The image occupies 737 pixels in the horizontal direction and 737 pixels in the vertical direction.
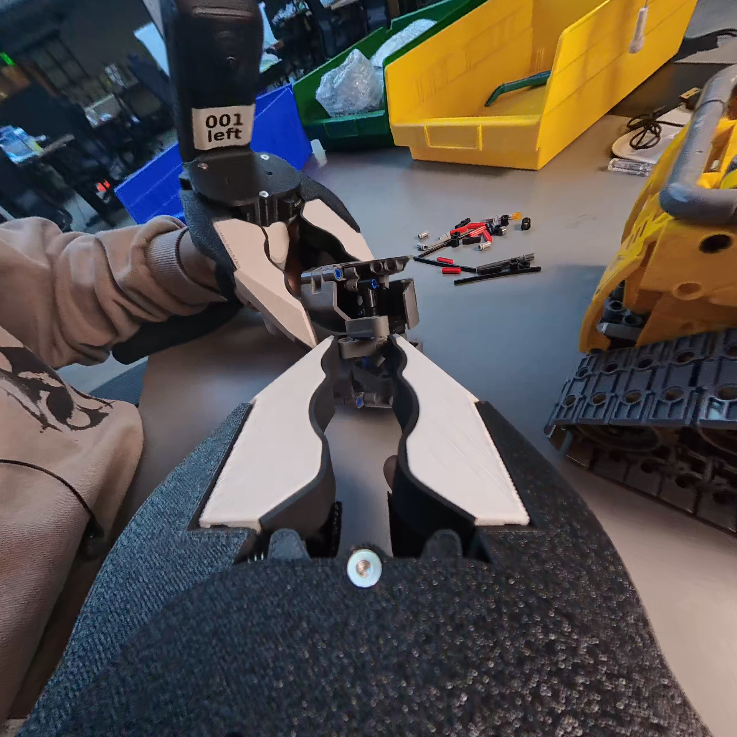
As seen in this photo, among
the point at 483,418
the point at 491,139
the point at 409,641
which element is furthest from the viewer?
the point at 491,139

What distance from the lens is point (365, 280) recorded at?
156 millimetres

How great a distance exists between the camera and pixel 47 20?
379.9 cm

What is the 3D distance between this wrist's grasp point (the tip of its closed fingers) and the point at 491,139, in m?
0.299

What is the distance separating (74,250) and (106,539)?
0.263 m

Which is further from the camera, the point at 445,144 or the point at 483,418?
the point at 445,144

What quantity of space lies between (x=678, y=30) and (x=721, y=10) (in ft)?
0.548

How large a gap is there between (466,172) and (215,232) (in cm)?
31.4

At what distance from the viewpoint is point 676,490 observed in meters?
0.132

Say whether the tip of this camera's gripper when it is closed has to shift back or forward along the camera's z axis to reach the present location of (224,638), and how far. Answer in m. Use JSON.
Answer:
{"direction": "back", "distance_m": 0.109}

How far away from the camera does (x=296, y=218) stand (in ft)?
0.751

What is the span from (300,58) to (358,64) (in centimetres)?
594.4

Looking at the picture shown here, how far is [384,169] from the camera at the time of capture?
448 mm

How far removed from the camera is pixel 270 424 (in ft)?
0.280

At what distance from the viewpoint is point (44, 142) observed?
3362 mm

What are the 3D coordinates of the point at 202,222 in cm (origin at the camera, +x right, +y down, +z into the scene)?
(-9.7, -8.5, 18.1)

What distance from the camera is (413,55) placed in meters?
0.374

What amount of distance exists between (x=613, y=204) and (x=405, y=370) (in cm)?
27.3

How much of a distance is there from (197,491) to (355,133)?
1.913ft

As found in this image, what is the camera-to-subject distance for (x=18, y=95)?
3519mm

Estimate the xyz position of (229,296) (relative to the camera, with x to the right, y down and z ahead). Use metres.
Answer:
(-0.097, -0.050, 0.216)

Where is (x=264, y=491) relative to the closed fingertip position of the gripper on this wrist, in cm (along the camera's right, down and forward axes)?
(-2.3, 4.2, -8.5)

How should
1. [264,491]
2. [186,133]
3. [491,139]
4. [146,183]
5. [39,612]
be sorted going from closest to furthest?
[264,491], [39,612], [186,133], [491,139], [146,183]

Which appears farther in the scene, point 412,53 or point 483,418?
point 412,53

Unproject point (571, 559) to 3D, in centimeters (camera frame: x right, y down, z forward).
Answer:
(3.7, 3.5, 5.7)

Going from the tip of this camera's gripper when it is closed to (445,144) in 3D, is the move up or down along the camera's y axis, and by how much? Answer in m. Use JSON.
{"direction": "up", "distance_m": 0.244}
